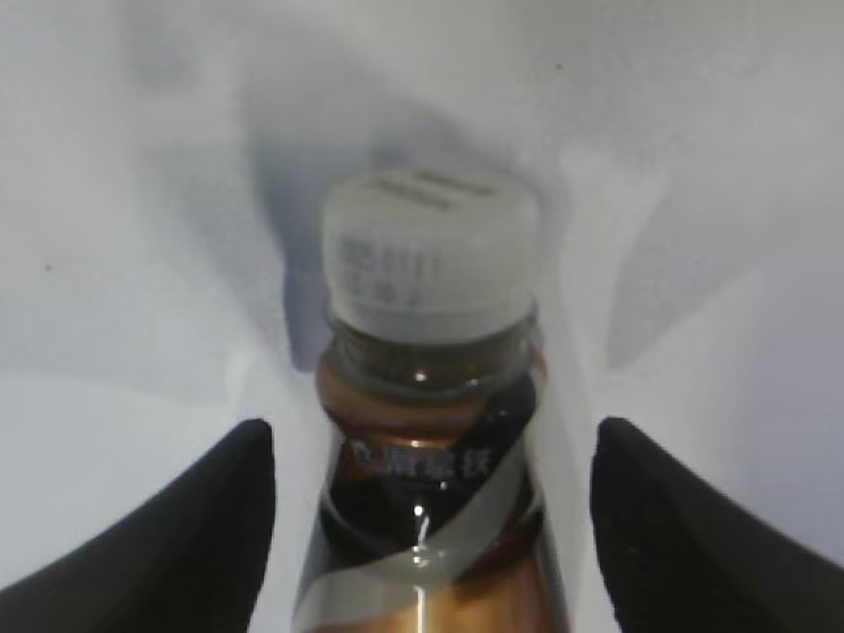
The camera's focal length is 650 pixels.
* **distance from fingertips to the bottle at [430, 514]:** 0.024 meters.
